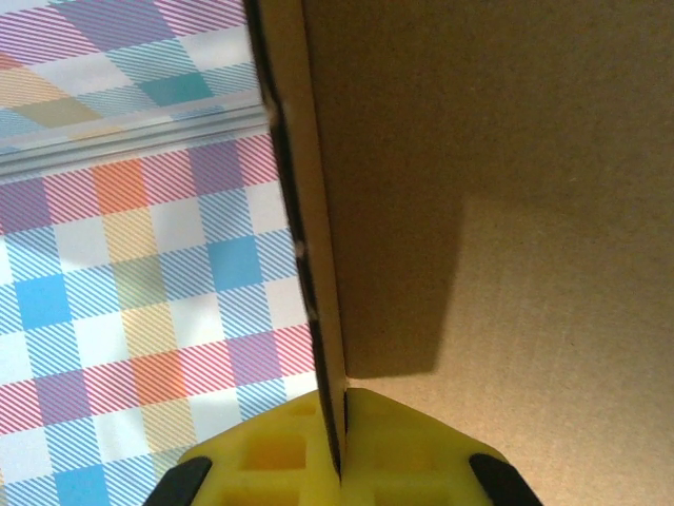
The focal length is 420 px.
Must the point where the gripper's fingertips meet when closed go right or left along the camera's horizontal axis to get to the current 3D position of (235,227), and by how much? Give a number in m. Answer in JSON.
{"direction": "left", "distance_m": 0.175}

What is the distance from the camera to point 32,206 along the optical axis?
2.387ft

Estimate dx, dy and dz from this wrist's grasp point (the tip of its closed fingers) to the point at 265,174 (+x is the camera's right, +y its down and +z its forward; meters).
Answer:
(-0.121, -0.179, 0.651)

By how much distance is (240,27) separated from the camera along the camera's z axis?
0.477 metres

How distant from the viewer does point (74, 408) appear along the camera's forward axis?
0.731m

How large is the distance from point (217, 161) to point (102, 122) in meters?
0.188

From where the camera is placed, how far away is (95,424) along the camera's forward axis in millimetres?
733

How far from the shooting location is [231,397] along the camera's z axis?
0.743 metres

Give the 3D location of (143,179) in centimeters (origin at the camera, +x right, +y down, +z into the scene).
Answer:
(-33.7, -13.4, 73.6)

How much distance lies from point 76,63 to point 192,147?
0.263m

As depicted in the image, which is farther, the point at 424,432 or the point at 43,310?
the point at 43,310

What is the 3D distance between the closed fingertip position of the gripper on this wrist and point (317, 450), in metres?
0.026

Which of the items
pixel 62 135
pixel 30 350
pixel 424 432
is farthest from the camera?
pixel 30 350

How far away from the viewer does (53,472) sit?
729 mm

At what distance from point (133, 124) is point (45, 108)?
138 millimetres

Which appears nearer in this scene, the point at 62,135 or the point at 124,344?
the point at 62,135

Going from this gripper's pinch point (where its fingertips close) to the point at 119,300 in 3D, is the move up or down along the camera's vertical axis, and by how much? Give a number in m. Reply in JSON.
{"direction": "down", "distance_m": 0.048}

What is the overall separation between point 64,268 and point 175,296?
0.202m

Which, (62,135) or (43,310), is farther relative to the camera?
(43,310)

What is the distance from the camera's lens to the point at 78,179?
0.731 m

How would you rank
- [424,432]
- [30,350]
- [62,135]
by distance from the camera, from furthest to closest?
[30,350], [62,135], [424,432]

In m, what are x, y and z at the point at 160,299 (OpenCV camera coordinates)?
(-0.307, 0.081, 0.738)

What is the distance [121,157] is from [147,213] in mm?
110

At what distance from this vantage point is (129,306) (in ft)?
2.413

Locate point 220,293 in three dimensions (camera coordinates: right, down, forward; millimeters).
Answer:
(-200, 70, 742)

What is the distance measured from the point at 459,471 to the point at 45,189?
865 mm

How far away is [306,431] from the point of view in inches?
2.84
